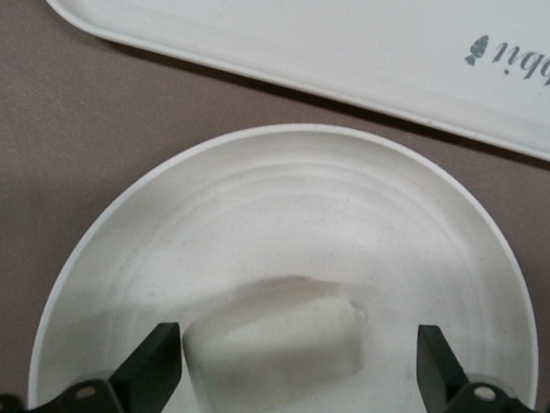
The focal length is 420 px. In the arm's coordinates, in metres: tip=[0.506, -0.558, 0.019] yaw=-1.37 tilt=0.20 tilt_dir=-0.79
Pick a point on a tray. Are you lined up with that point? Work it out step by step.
Tray: at (518, 38)
Going straight down, the gripper lands at: (298, 351)
Gap right in the image ≈ 0.110 m
Gap up in the image ≈ 0.135 m
Image right, in the arm's axes = (cos(yaw), sin(yaw)) = (cos(-1.37), sin(-1.37)) = (0.199, -0.980)
Image up, in the arm's axes = (-sin(yaw), cos(yaw)) = (0.980, 0.199)
Move = gap right * image right + gap up * image up = 0.110 * (0.199, -0.980) + 0.135 * (0.980, 0.199) = (0.154, -0.081) m
Goal = tip + move = (0.506, -0.558) + (0.154, -0.081) = (0.660, -0.639) m
Length of the move = sqrt(0.154^2 + (-0.081)^2) = 0.174 m
Lined up (within 0.02 m)? 0.174 >= 0.02, so no
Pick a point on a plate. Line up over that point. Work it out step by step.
Plate: at (335, 204)
Going straight down, the gripper lands at: (298, 351)
Gap right in the image ≈ 0.019 m
Gap up in the image ≈ 0.056 m
Image right, in the arm's axes = (cos(yaw), sin(yaw)) = (cos(-1.37), sin(-1.37)) = (0.199, -0.980)
Image up, in the arm's axes = (-sin(yaw), cos(yaw)) = (0.980, 0.199)
Move = gap right * image right + gap up * image up = 0.019 * (0.199, -0.980) + 0.056 * (0.980, 0.199) = (0.059, -0.007) m
Goal = tip + move = (0.506, -0.558) + (0.059, -0.007) = (0.565, -0.565) m
Length of the move = sqrt(0.059^2 + (-0.007)^2) = 0.059 m
Already lined up (within 0.02 m)? 0.059 >= 0.02, so no
